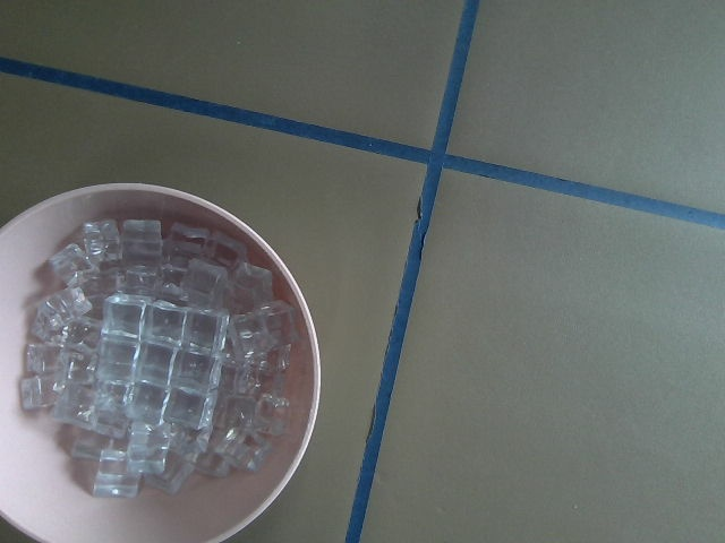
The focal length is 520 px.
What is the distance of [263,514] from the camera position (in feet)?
1.233

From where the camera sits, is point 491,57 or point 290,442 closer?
point 290,442

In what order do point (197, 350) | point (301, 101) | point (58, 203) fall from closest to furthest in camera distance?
point (58, 203), point (197, 350), point (301, 101)

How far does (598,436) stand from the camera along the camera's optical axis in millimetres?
377

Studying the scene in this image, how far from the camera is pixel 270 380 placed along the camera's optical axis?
0.327m

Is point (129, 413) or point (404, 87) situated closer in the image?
point (129, 413)

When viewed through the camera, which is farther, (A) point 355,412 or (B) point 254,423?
(A) point 355,412

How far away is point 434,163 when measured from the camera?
369mm

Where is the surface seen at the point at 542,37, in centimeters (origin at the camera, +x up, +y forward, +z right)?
(16.3, 36.7, 12.5)

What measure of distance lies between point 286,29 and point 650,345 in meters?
0.342

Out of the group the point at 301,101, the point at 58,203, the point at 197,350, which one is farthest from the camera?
the point at 301,101

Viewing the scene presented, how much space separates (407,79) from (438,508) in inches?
12.07

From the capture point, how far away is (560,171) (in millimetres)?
371

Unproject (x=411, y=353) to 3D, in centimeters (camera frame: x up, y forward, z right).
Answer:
(-6.0, 37.3, 3.4)

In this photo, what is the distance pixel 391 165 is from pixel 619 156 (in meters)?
0.161

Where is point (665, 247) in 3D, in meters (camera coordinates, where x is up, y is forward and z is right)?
(0.016, 0.373, 0.215)

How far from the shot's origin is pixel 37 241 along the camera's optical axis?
0.298 meters

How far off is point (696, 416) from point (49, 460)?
1.431 feet

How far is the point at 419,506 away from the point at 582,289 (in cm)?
19.5

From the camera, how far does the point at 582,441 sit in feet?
1.237

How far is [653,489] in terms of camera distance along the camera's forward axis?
1.242 feet

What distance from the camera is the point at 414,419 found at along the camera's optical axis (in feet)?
1.229

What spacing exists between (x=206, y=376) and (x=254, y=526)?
135 mm
